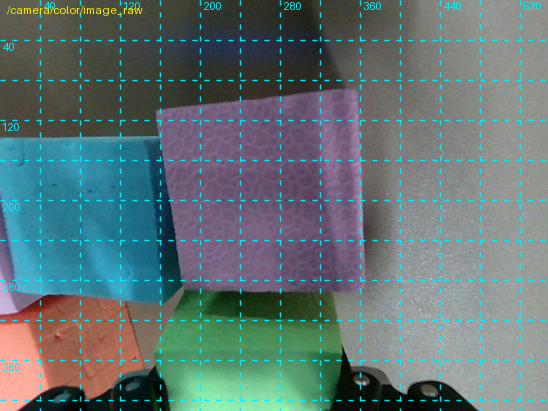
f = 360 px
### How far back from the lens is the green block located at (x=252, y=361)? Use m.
0.109

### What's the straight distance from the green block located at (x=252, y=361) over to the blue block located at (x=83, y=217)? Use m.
0.075

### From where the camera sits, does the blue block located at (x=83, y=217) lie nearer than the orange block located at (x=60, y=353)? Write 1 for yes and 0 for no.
1

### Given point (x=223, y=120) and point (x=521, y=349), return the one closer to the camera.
point (x=223, y=120)

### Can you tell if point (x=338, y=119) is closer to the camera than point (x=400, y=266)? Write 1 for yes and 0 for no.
1

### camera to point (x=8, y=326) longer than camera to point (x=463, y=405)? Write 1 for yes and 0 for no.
1

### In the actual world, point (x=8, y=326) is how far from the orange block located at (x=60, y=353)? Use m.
0.023

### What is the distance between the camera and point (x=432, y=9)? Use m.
0.147

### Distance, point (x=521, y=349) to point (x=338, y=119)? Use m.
0.151

